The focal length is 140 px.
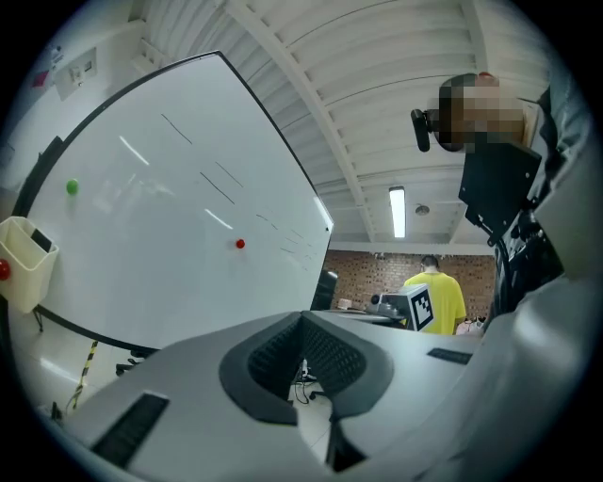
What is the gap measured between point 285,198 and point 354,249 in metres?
3.58

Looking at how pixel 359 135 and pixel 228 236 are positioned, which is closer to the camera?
pixel 228 236

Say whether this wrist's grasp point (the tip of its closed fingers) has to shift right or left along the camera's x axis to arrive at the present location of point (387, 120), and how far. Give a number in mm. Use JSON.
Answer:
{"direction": "right", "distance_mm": 1087}

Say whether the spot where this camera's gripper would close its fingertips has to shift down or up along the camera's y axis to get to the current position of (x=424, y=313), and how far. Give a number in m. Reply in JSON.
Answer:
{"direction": "down", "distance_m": 0.062}

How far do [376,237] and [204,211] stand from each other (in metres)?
4.05

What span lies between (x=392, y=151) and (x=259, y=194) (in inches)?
86.88

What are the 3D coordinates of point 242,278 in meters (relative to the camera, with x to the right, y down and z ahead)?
(-0.239, 0.155, 0.519)

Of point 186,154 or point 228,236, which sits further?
point 228,236

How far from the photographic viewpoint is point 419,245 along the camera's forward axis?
302.2cm

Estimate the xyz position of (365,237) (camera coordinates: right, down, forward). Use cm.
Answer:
(176.8, -2.4, 390.6)

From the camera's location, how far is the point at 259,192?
572 mm

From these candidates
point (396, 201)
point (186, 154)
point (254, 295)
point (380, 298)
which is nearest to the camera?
point (380, 298)

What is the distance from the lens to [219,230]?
0.43m

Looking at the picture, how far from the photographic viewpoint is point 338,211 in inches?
136.78

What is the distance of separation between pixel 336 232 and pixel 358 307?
2.32m

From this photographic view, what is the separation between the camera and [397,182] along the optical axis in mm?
2168

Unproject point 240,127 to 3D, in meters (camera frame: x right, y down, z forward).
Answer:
(-0.251, -0.444, 0.453)

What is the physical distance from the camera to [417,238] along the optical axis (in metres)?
3.12

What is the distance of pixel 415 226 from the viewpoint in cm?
294.8

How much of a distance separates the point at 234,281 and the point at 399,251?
385.6cm

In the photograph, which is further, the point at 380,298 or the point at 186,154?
the point at 186,154

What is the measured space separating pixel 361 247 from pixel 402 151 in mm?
2675

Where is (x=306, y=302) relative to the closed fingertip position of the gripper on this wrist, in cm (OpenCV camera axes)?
(1.2, 40.4, 84.7)

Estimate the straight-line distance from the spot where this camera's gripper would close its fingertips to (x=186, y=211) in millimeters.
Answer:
439

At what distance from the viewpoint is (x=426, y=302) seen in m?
0.17

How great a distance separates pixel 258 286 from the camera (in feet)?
1.94

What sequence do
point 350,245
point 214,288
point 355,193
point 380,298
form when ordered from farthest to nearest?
point 350,245
point 355,193
point 214,288
point 380,298
